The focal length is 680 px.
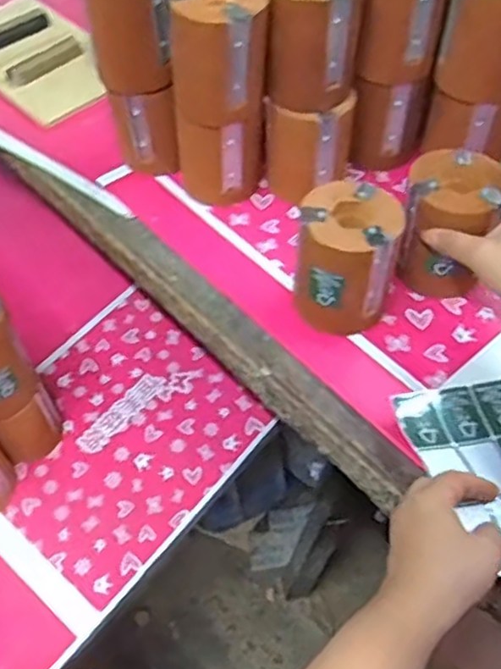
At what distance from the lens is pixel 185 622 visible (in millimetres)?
1087

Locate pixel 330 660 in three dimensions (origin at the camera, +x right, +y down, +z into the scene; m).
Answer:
(0.040, 0.163, 0.347)

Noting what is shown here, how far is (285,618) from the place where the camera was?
1.087 m

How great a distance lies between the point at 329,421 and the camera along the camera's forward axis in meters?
0.529

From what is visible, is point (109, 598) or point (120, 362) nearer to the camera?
point (109, 598)

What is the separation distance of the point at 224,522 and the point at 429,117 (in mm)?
738

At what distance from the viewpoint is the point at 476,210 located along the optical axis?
0.526 metres

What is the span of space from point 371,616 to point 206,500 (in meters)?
0.395

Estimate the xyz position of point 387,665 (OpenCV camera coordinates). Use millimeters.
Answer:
(68, 165, 349)

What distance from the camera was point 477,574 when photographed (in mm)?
387

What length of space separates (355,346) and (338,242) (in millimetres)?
104

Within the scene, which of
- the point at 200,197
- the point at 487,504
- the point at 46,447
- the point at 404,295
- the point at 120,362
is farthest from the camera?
the point at 120,362

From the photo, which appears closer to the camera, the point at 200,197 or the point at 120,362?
the point at 200,197

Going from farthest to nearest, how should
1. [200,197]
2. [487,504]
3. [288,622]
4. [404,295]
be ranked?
[288,622] → [200,197] → [404,295] → [487,504]

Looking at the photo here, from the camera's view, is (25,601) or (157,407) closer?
(25,601)

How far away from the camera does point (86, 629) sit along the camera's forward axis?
2.161 ft

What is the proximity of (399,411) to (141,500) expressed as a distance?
1.124 feet

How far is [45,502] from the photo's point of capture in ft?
2.420

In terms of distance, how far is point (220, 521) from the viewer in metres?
1.127

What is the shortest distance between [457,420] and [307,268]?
6.24 inches

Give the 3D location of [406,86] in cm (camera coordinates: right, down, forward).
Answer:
(14.2, -22.5, 61.5)

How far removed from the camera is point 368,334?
22.53 inches

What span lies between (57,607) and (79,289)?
1.618 feet
